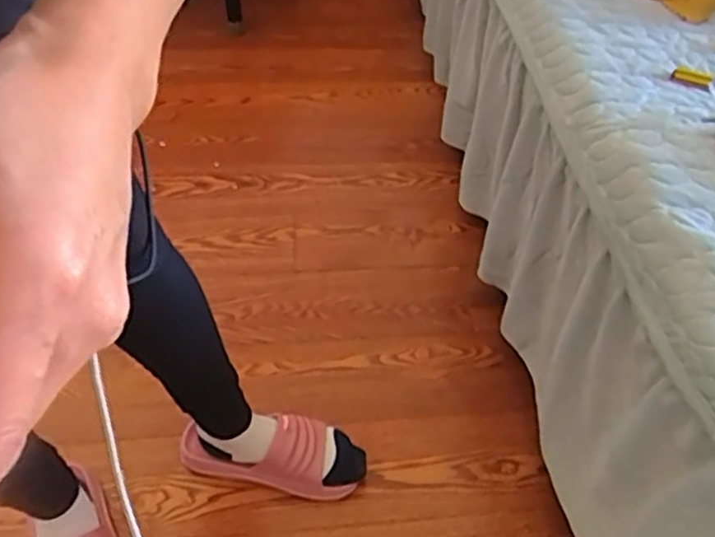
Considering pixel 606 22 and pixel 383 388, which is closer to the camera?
pixel 606 22

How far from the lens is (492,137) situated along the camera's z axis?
1028 mm

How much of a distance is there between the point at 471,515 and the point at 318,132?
2.910 ft

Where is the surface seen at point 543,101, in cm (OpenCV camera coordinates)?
(23.4, -21.0, 81.6)

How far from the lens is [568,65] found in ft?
2.662

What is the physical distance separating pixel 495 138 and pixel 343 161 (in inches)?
16.99

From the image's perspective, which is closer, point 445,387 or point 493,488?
point 493,488

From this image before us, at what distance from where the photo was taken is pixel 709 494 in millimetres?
496

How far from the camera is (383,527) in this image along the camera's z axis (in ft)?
2.866

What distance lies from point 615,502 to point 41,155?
0.641m

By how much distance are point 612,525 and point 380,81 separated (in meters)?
1.157

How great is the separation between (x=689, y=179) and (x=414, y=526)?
0.550 metres

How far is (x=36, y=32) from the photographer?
0.656 feet

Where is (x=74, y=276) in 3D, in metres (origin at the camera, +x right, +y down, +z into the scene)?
(-0.069, 0.002, 0.168)

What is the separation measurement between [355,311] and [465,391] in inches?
8.77

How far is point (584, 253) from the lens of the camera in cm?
72.0

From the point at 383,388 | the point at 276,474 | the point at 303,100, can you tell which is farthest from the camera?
the point at 303,100

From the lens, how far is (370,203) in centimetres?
127.2

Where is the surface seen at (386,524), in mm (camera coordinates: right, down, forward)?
(39, 335, 876)

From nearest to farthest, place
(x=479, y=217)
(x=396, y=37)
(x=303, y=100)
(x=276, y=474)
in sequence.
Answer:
(x=276, y=474)
(x=479, y=217)
(x=303, y=100)
(x=396, y=37)

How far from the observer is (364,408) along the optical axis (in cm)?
97.4

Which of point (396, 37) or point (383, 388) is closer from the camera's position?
point (383, 388)

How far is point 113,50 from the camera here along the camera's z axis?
0.211 m
